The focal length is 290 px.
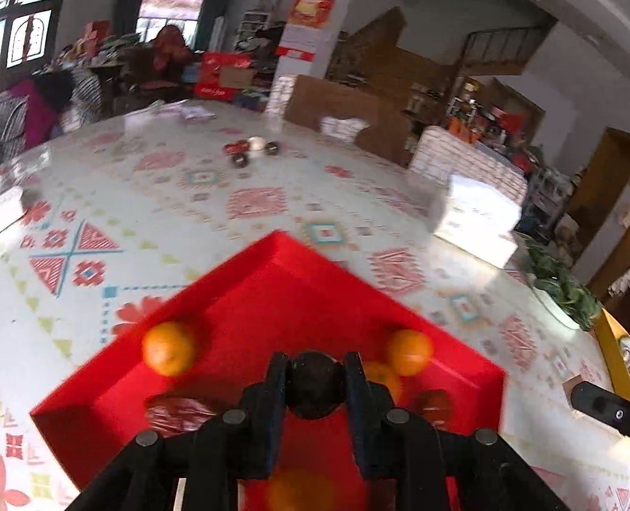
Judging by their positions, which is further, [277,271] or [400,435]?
[277,271]

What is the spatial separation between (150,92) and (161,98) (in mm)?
171

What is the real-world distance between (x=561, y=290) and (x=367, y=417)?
49.4 cm

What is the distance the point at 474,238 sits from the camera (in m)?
0.391

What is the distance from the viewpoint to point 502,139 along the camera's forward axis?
7.953 ft

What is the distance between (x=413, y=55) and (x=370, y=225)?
13.701ft

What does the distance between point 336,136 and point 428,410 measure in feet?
2.764

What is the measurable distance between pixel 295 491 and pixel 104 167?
1.454 ft

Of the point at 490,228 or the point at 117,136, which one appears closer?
the point at 490,228

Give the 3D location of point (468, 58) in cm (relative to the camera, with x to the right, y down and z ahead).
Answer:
(236.1, -318.0, 331.5)

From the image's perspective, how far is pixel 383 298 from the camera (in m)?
0.220

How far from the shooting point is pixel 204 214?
0.978ft

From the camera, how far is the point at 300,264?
0.249 meters

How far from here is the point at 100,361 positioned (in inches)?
4.66

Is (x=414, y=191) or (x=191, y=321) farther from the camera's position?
(x=414, y=191)

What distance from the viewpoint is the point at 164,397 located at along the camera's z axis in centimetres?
12.2

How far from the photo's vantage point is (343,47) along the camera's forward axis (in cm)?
282.3

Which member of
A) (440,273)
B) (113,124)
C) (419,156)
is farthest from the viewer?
(419,156)

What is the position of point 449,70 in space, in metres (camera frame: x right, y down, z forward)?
(1.831, -2.631, 3.121)

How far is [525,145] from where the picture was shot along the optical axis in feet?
7.238

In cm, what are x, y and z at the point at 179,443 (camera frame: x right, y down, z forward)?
(-3.9, 5.3, 6.4)

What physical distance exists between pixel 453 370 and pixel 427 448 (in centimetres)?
18.7

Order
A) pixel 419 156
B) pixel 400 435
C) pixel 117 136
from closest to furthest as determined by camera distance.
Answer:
pixel 400 435 < pixel 117 136 < pixel 419 156
